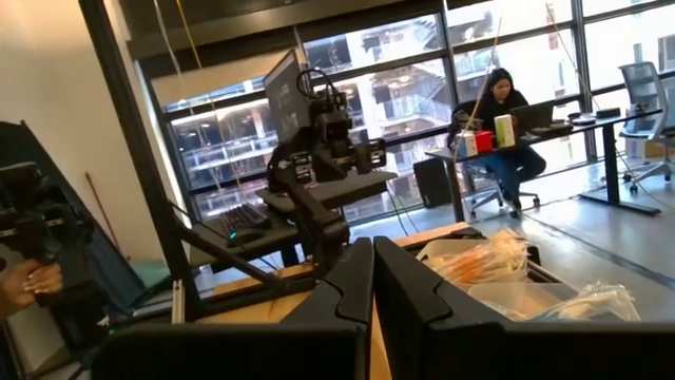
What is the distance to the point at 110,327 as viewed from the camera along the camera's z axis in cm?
82.9

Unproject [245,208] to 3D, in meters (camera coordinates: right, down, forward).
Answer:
(-0.438, 0.082, 1.509)

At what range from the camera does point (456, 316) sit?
0.193ft

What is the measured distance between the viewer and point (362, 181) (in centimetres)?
134.8

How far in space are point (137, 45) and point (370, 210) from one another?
9.625ft

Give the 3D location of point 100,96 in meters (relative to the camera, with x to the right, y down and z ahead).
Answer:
(-2.391, -0.912, 3.323)

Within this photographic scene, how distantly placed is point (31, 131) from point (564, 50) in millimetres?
5269

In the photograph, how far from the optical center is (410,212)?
3.895m

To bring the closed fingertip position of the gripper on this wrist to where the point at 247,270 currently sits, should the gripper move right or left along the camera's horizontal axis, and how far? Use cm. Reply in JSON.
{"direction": "left", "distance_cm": 24.1}

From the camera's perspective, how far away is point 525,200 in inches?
138.80

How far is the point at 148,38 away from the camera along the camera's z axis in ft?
11.032

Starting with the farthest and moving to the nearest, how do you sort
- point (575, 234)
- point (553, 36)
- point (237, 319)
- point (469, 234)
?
1. point (553, 36)
2. point (575, 234)
3. point (469, 234)
4. point (237, 319)

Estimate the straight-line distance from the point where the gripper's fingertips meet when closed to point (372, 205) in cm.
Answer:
382.1

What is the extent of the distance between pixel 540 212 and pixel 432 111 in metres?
1.513

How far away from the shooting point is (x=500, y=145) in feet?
8.014

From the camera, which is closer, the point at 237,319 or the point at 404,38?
the point at 237,319

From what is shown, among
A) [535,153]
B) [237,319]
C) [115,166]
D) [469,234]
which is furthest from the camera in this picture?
[115,166]

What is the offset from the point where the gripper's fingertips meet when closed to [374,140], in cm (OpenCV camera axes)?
(4.7, -11.1, 53.9)

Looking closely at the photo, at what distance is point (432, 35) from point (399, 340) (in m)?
4.100

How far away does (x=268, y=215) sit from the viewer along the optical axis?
1.308 metres

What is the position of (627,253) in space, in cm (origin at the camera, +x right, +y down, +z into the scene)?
(183.2, 41.6, 220.0)

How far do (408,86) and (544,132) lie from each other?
5.373 ft

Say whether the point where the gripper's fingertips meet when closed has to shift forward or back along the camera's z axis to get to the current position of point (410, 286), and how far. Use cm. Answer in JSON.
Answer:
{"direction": "back", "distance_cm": 3.8}

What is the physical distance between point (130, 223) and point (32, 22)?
2038mm

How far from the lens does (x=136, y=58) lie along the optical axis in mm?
3386
